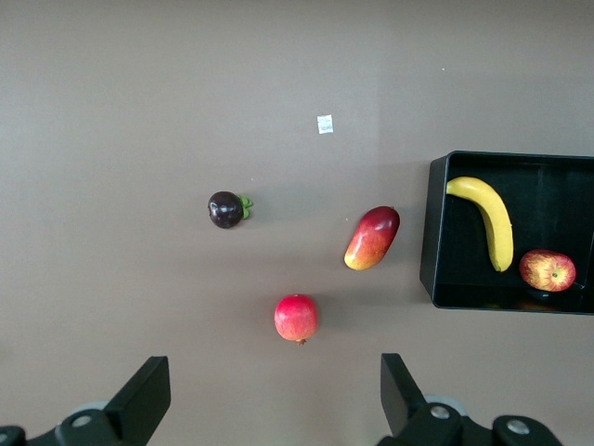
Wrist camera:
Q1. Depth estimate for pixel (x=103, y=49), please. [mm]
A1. 603

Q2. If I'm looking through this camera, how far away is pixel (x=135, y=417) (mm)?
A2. 120

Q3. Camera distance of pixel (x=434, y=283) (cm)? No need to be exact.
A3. 56

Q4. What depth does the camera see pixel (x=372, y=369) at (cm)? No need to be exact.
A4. 68

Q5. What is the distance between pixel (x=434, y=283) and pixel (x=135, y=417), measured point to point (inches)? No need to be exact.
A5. 20

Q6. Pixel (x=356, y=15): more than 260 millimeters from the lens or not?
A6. yes

